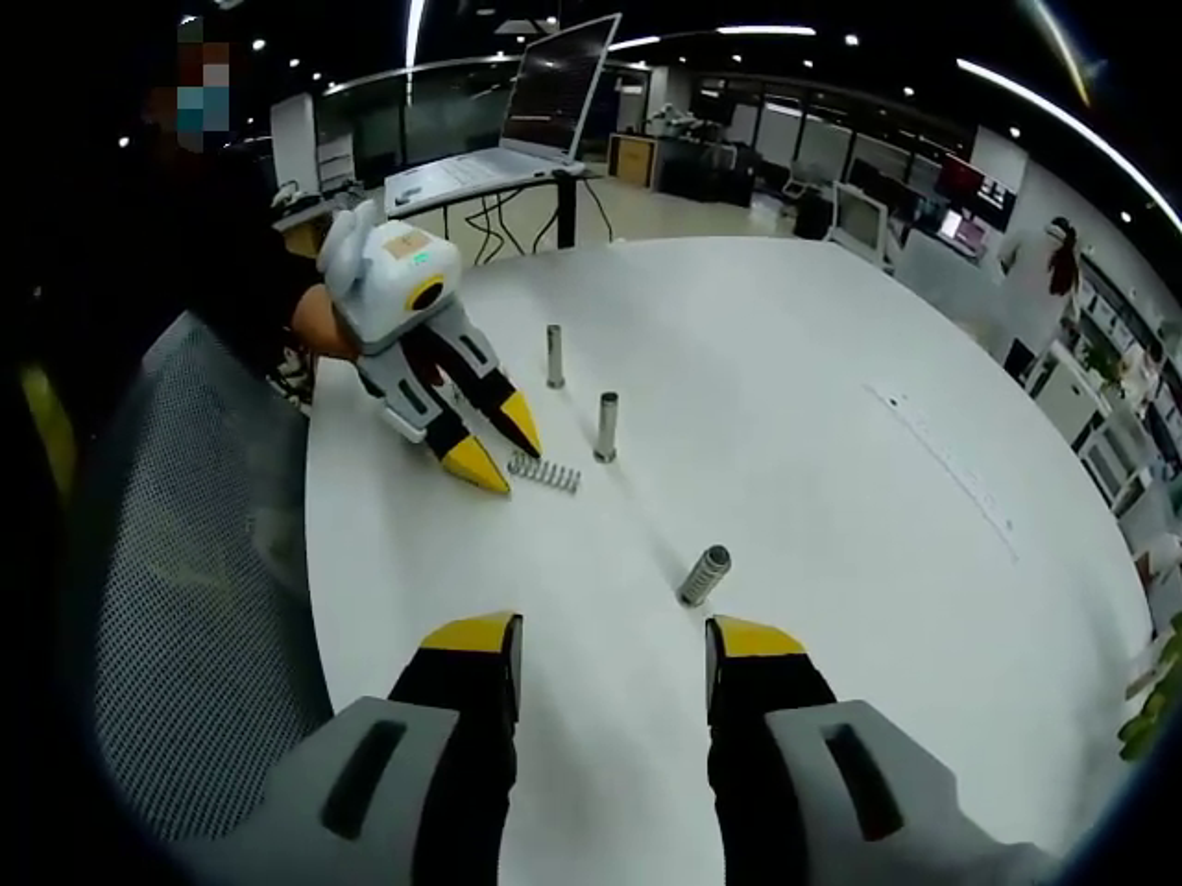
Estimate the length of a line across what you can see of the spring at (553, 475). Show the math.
Physical size ≈ 5.3 cm
Opposite edges: (509, 461), (578, 483)
Size in pixels = √((578 − 509)² + (483 − 461)²) = 72 px
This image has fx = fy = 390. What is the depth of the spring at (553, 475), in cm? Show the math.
Distance = focal length × physical size ÷ size in pixels = 390 × 5.3 ÷ 72 = 28.7 cm
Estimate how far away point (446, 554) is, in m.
0.231
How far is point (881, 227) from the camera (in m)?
1.437
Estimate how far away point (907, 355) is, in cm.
46.2
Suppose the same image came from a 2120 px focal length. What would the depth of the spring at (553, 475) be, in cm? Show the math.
Distance = focal length × physical size ÷ size in pixels = 2120 × 5.3 ÷ 72 = 156.1 cm
